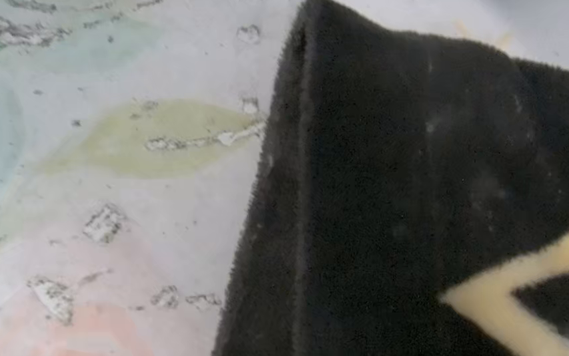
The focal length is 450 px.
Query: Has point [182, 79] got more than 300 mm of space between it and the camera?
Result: No
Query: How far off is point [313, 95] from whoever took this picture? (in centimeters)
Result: 14 cm or so.
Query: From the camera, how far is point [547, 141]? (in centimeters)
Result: Estimated at 15 cm.
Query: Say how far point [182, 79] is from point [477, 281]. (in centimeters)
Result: Around 11 cm, point to point.
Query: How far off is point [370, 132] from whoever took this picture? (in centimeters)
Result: The camera is 14 cm from point [370, 132].
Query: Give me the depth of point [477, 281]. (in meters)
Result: The depth is 0.13 m.
